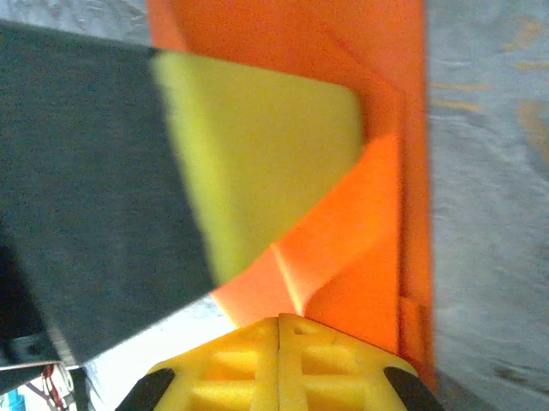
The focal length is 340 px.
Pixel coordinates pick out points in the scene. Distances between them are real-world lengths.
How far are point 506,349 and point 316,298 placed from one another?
0.042m

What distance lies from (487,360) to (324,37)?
76 millimetres

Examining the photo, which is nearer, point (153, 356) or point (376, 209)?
point (376, 209)

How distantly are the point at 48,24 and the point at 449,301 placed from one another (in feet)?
0.792

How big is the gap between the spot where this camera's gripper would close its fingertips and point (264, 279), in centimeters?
1.8

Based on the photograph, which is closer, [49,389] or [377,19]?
[377,19]

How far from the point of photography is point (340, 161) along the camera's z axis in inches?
2.57

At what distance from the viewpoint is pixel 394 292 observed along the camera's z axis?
7.4 cm

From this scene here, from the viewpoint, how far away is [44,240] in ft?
0.165

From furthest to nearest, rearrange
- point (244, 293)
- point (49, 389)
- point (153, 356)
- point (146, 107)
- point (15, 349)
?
point (49, 389), point (153, 356), point (244, 293), point (15, 349), point (146, 107)

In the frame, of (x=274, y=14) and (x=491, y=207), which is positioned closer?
(x=491, y=207)

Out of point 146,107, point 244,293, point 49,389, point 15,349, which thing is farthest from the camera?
point 49,389

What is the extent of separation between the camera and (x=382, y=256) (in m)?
0.074

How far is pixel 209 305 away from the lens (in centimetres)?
13.2

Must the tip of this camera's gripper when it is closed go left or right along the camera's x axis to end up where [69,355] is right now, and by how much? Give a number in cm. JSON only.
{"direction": "left", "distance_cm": 3.7}

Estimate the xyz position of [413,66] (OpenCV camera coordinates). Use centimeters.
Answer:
(2.7, -2.7, 6.5)

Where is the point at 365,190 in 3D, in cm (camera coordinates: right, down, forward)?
(2.0, -0.3, 7.4)

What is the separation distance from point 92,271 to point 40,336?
0.026m

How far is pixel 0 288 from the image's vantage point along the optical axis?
0.212ft

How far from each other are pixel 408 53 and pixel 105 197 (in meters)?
0.060

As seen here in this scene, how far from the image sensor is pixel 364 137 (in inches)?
2.80

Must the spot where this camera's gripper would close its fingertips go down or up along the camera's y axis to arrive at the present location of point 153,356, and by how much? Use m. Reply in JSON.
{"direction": "down", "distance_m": 0.047}

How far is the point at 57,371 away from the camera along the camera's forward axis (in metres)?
0.335

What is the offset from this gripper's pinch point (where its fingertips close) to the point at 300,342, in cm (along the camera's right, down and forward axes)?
(0.5, -0.5, -1.9)

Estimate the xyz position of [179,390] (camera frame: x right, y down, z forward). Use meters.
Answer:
(-0.017, 0.032, 0.058)

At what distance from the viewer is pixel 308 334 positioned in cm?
8.0
